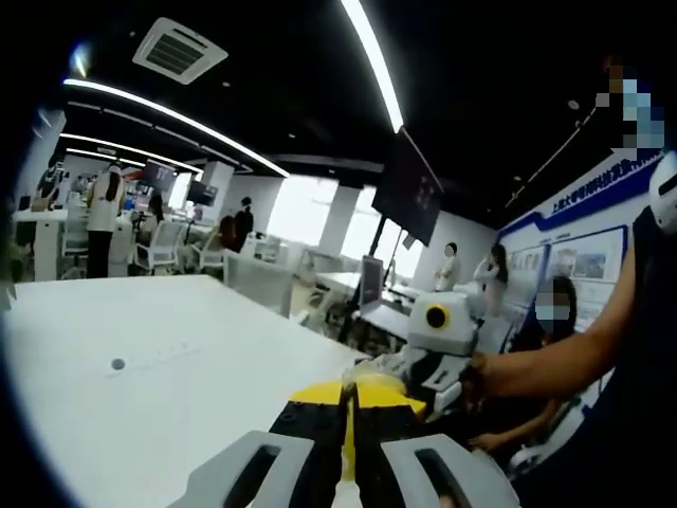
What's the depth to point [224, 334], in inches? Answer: 23.3 in.
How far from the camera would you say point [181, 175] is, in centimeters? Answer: About 452.8 cm from the camera.
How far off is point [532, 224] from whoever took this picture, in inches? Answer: The depth is 82.4 in.
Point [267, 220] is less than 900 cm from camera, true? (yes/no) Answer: Yes
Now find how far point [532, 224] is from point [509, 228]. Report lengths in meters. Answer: The distance is about 0.969 m.
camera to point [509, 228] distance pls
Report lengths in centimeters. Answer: Its depth is about 298.9 cm.
